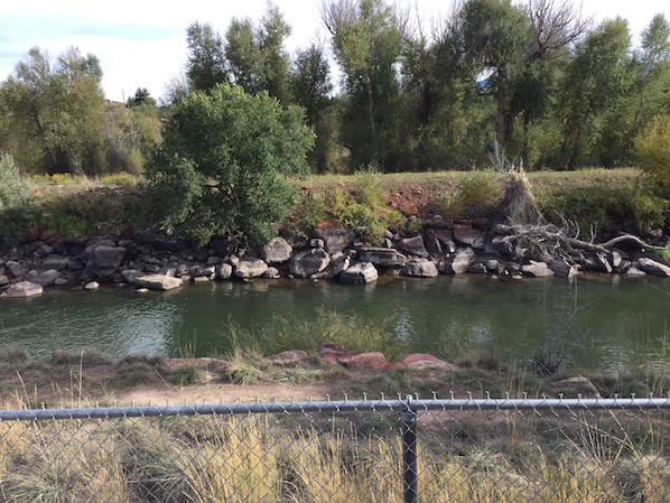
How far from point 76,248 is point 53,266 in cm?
138

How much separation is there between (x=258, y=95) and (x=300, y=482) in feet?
53.6

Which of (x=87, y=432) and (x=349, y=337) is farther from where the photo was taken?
(x=349, y=337)

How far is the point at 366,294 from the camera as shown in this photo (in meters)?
15.9

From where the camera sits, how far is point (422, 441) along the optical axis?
14.6 feet

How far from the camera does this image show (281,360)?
819 cm

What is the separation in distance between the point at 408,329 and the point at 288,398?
6.62 meters

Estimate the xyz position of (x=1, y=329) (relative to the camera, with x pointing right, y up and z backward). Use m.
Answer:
(-8.48, -1.99, -12.75)

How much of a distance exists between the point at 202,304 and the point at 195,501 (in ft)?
38.4

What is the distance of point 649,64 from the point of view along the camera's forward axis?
27.5 meters

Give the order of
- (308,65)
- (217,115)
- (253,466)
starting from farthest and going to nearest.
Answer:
(308,65), (217,115), (253,466)

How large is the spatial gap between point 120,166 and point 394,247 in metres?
21.5

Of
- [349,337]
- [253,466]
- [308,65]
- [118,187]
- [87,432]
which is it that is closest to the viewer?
[253,466]

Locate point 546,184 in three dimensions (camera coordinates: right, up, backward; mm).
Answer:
(9090, 2894, -21565)

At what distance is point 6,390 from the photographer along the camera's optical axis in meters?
6.81

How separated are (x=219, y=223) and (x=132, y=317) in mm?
5132

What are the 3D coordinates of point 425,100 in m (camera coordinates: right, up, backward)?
(5.28, 8.85, -29.34)

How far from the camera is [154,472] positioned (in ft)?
13.0

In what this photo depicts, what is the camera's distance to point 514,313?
44.5 feet

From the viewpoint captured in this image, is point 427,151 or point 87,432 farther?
point 427,151

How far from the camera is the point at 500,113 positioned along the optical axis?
28.0 metres

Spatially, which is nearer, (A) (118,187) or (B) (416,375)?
(B) (416,375)

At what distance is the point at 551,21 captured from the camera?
2684 centimetres
